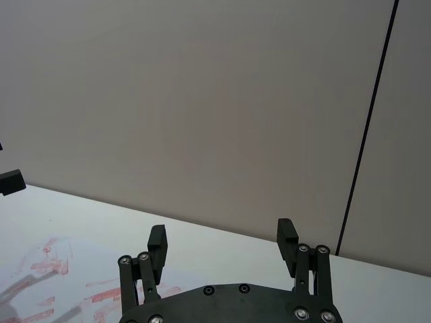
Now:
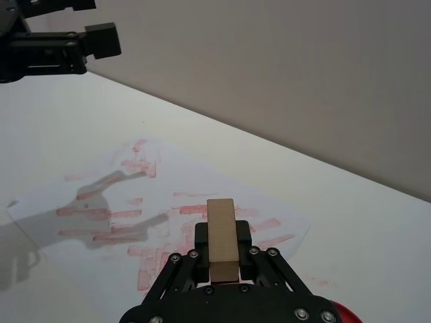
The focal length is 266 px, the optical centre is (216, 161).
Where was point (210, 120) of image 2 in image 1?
[119, 208]
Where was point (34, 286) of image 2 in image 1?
out of view
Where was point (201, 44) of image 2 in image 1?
[103, 147]
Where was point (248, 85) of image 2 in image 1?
[147, 175]
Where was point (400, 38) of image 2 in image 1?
[242, 136]
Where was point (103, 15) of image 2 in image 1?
[6, 126]
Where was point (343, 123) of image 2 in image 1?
[223, 196]
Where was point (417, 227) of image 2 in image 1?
[282, 266]
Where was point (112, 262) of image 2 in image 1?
out of view
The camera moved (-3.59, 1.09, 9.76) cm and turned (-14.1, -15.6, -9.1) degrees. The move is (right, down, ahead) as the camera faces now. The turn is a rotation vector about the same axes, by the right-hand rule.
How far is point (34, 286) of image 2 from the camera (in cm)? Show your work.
In image 1: out of view, so can't triangulate
Depth ≈ 22.2 cm
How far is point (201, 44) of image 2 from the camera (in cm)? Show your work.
In image 1: (103, 147)
Lens distortion: small
Corrected for the turn = (103, 147) rotated by (14.1, 15.6, 9.1) degrees = (187, 71)
Shift in y = 71 - 44 = 27 px
Pixels from centre = 71 - 161 = -90 px
Depth = (focal length · move down - pixels from centre · move ahead) / shift = (266 · 1.09 - (-90) · 9.76) / 27 = (289.94 - (-878.4)) / 27 = 1168.34 / 27 = 43.3 cm
